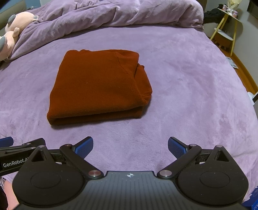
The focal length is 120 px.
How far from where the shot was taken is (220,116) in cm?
23.7

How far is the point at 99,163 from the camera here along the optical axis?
0.659 ft

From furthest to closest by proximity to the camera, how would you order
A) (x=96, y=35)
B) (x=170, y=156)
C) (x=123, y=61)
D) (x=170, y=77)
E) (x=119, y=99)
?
1. (x=96, y=35)
2. (x=170, y=77)
3. (x=123, y=61)
4. (x=119, y=99)
5. (x=170, y=156)

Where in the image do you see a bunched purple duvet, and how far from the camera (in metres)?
(112, 14), 0.475 metres

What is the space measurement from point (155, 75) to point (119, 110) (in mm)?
158

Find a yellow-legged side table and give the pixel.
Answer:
[225,35]

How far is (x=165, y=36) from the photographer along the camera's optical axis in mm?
456

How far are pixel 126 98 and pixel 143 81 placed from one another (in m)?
0.069

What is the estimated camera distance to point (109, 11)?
0.457 metres

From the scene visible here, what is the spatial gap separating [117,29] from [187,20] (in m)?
0.411

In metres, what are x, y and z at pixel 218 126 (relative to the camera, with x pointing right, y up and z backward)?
(0.207, -0.038, -0.224)

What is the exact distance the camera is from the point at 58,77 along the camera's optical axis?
26.4 centimetres

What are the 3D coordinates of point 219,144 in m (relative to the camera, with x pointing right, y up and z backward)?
(0.194, -0.076, -0.203)

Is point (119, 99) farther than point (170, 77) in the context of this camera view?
No

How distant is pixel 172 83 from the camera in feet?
0.992

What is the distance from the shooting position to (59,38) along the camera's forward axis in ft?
1.699

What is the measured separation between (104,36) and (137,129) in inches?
18.25

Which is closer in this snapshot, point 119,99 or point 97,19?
point 119,99

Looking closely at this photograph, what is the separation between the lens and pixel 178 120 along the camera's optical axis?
0.242 m
